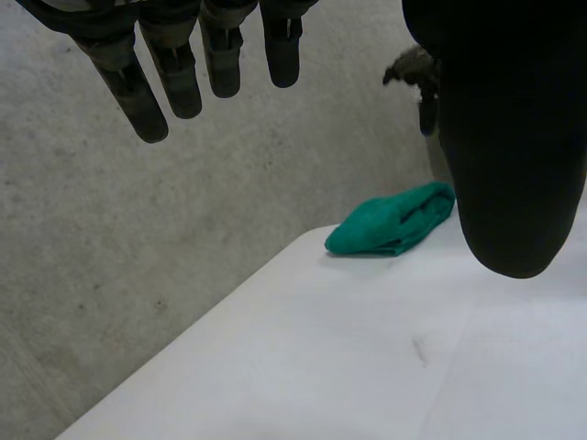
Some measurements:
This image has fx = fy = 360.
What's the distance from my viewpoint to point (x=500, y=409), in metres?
0.268
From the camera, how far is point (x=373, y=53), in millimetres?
1414
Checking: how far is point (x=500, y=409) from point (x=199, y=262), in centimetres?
61.9
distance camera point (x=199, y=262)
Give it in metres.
0.770
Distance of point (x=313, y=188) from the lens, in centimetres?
105.3
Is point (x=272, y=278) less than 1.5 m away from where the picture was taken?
Yes.
